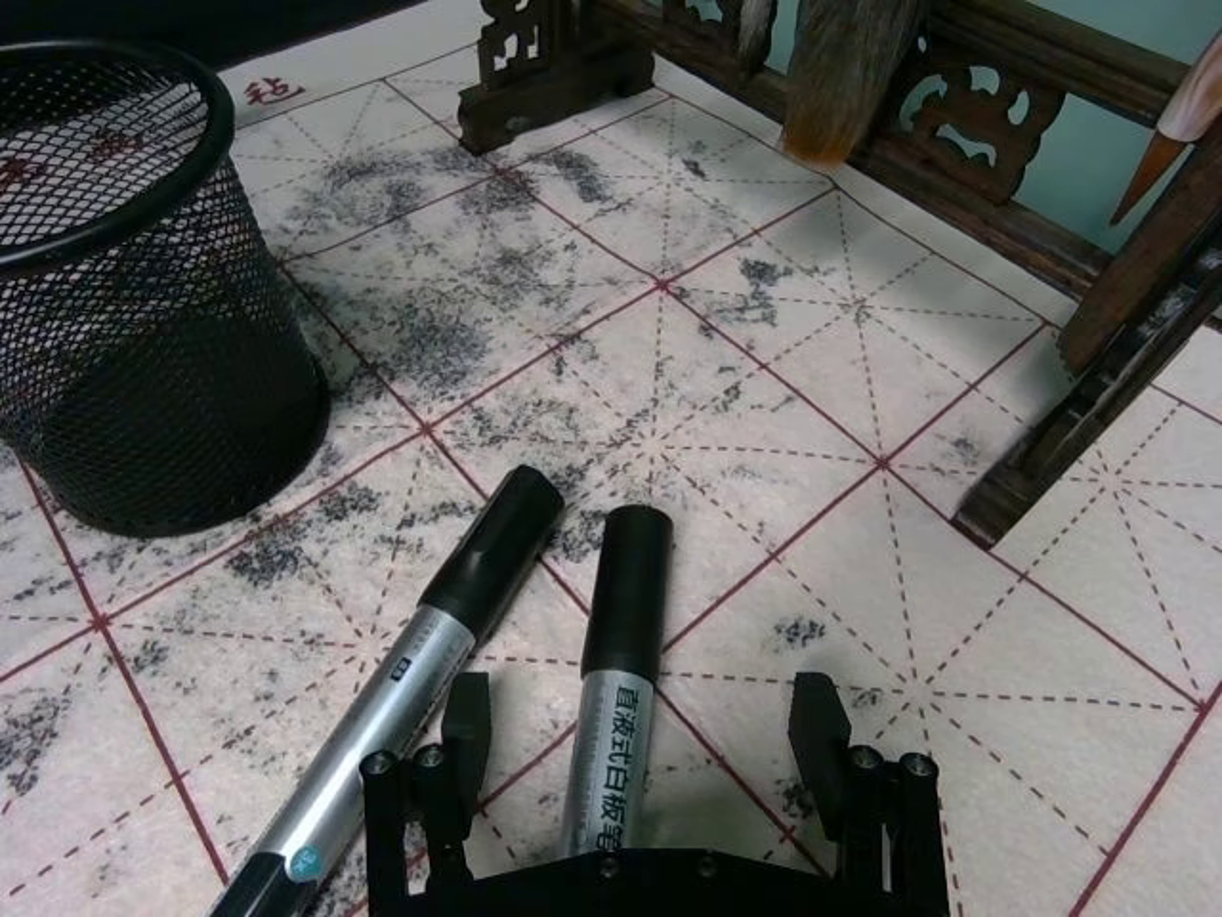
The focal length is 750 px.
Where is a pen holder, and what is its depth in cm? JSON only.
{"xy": [134, 287], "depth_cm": 15.4}
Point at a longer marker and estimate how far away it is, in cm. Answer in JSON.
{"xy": [411, 669], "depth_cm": 17.5}
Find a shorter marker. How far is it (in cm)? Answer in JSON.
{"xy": [621, 661], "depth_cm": 17.4}
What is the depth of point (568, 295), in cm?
27.0
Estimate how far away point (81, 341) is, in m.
0.16
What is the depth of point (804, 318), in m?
0.27
